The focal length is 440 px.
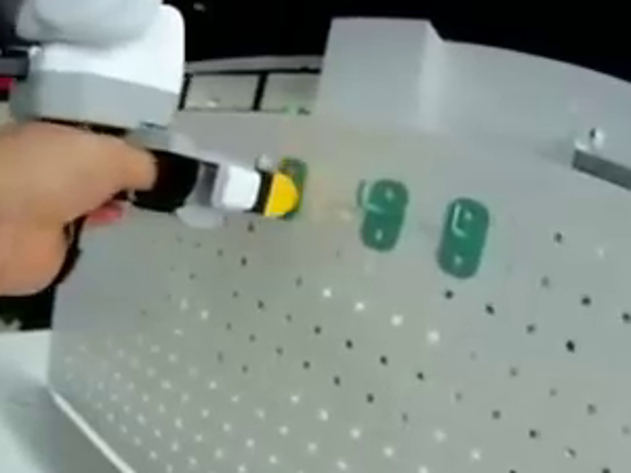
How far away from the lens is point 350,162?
0.957ft

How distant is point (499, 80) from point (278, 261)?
2.808m

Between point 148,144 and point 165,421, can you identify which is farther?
point 165,421

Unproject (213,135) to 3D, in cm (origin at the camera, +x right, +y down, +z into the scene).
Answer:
(-8.0, -8.6, 35.9)

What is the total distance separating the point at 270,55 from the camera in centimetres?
390.3

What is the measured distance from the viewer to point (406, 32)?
2.716 metres

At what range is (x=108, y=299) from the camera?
1.386 feet

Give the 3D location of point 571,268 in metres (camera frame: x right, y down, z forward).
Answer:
(0.139, 0.008, 0.213)

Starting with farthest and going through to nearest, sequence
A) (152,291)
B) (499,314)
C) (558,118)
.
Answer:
(558,118)
(152,291)
(499,314)

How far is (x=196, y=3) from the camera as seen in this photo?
3.229m

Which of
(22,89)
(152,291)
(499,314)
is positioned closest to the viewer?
(22,89)

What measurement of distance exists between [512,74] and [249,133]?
277.8 cm

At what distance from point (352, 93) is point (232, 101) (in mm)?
1763

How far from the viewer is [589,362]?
200mm

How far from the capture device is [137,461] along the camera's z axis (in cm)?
37.7

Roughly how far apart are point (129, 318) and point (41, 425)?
0.190m

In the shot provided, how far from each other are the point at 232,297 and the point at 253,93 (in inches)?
160.95

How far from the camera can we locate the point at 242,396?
1.039ft

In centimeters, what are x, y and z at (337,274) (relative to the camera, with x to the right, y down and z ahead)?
(1.4, 2.4, 28.8)

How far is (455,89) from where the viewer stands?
9.013 ft

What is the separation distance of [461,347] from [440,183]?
94 millimetres

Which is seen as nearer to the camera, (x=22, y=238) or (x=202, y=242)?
(x=22, y=238)

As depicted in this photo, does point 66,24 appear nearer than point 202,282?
Yes
